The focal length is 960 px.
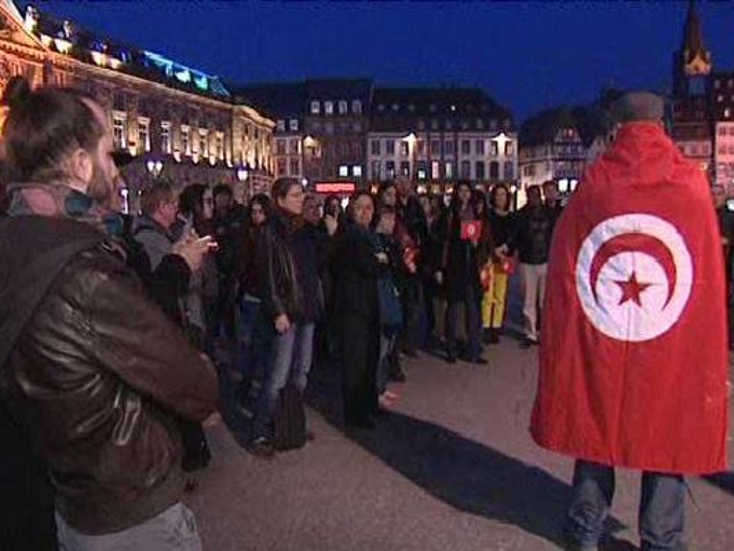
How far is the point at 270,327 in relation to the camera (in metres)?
6.72

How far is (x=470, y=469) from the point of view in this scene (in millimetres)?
6029

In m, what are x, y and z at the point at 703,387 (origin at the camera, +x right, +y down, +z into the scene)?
(1.41, 0.47, 4.02)

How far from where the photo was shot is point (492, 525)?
4935 millimetres

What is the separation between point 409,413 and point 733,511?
3.06m

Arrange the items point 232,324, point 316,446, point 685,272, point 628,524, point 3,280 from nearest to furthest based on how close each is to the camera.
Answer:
point 3,280, point 685,272, point 628,524, point 316,446, point 232,324

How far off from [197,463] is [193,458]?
0.05m

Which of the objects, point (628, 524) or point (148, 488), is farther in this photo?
point (628, 524)

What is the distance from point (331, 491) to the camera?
5.62m

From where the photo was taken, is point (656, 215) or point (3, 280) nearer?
point (3, 280)

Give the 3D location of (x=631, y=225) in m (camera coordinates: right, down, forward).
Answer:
(1.13, -0.21, 4.10)

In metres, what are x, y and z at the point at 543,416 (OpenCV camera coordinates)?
(0.80, 0.64, 4.36)

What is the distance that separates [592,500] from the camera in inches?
171

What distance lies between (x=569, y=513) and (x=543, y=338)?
836 mm

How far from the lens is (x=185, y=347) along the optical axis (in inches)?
85.1

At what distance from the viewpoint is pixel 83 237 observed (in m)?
2.04

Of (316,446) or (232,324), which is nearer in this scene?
(316,446)

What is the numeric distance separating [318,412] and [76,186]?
5.91 m

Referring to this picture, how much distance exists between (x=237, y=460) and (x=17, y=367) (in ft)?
14.7

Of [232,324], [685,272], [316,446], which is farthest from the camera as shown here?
[232,324]

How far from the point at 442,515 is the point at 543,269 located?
6370mm

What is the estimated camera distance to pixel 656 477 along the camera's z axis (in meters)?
4.15

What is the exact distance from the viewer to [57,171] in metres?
2.22
